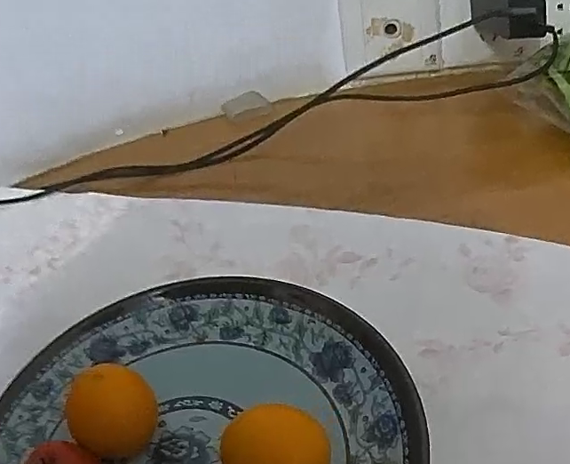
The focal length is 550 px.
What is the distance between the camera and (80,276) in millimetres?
302

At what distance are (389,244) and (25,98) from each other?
330mm

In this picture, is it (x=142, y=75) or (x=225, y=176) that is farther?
(x=142, y=75)

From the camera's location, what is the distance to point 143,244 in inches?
12.62

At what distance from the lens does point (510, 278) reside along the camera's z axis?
0.24 meters

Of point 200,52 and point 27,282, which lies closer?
point 27,282

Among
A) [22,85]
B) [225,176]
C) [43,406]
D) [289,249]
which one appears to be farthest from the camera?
[22,85]

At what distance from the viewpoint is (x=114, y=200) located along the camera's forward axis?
0.38 meters

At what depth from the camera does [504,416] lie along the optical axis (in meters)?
0.18

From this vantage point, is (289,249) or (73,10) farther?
(73,10)

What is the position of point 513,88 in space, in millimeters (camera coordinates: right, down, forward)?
(162, -112, 367)

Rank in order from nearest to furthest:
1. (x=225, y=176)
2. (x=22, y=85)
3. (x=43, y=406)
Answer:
(x=43, y=406) < (x=225, y=176) < (x=22, y=85)

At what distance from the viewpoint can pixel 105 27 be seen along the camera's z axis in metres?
0.41

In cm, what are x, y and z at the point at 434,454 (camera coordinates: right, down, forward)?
(5.3, 7.6, 17.5)

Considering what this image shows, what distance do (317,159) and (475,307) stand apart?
176 millimetres

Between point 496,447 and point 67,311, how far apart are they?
0.728 ft

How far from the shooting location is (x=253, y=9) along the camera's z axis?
43.2 cm

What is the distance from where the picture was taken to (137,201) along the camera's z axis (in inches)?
14.55

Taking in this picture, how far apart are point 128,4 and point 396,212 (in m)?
0.27

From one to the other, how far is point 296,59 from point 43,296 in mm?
289

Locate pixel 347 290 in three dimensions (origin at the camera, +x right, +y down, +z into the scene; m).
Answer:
(0.029, 0.027, 0.256)

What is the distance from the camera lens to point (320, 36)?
0.45 meters

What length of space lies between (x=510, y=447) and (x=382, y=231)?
0.14m
